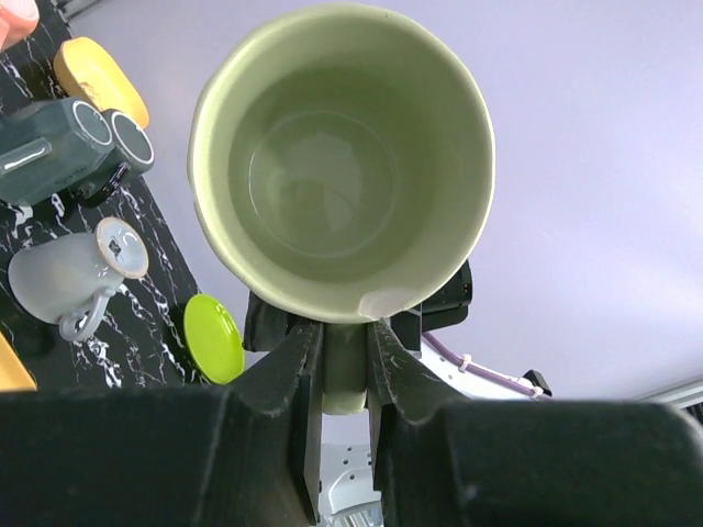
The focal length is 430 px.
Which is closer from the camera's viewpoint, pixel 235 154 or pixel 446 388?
pixel 446 388

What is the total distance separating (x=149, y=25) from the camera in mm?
711

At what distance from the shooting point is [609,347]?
2.453 feet

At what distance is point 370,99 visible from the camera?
141mm

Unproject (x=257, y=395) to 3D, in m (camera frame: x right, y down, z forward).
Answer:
(-0.017, 0.023, 0.076)

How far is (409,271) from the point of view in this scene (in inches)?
5.38

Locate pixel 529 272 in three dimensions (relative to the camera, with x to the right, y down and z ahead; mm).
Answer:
(304, 9, 734)

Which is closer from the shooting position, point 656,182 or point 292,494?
point 292,494

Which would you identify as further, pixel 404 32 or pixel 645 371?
pixel 645 371

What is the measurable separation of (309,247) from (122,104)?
68.5 centimetres

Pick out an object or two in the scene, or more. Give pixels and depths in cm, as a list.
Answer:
- grey mug [71, 269]: 39.8 cm

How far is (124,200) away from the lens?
2.025 feet

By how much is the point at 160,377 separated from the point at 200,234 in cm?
28.0

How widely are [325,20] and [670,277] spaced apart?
2.670 ft

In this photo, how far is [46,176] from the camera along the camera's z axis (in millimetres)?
416

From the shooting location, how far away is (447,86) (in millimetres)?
125

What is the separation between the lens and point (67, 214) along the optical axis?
1.640 feet

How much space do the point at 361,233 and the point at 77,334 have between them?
0.379 metres
